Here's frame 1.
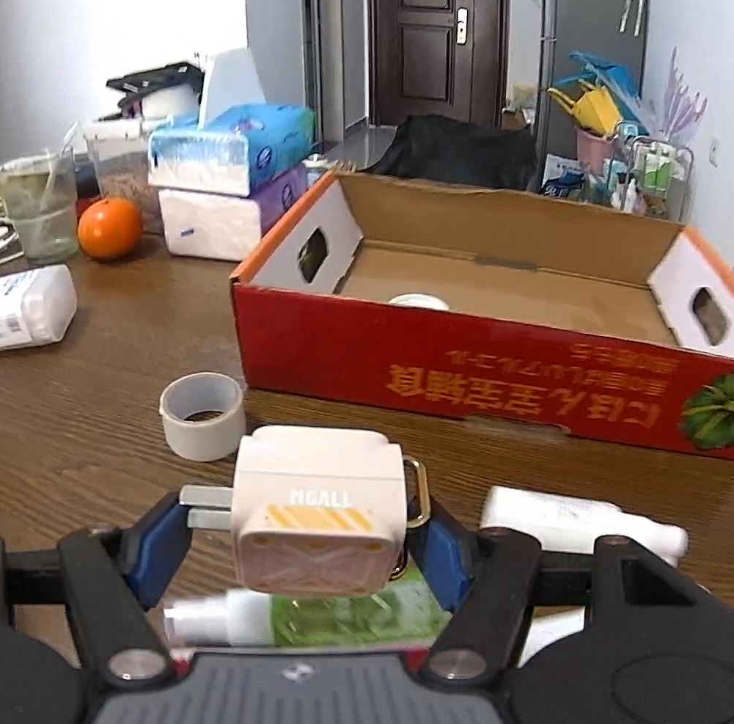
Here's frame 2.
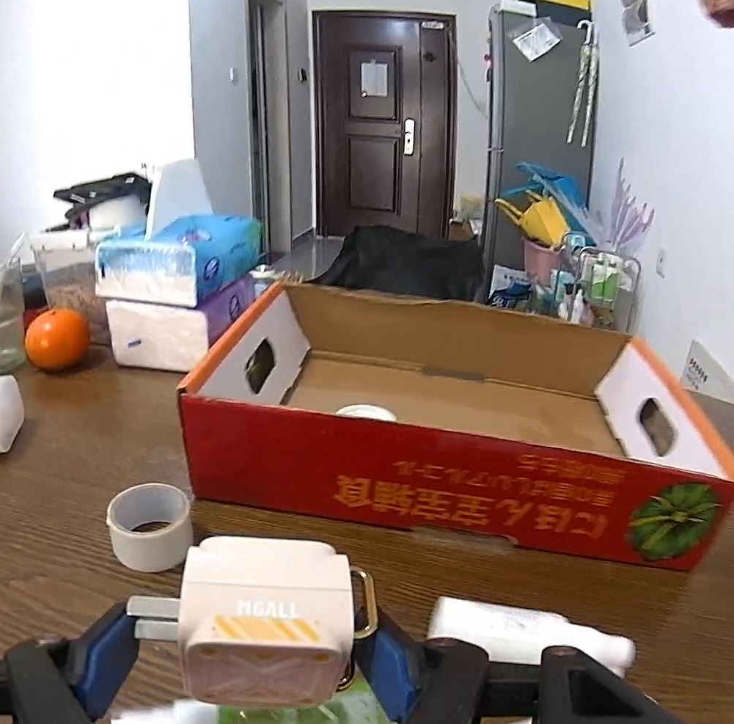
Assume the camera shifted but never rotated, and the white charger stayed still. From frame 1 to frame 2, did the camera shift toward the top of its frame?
yes
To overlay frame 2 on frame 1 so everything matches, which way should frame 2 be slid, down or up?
up
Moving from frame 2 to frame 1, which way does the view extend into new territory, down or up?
down
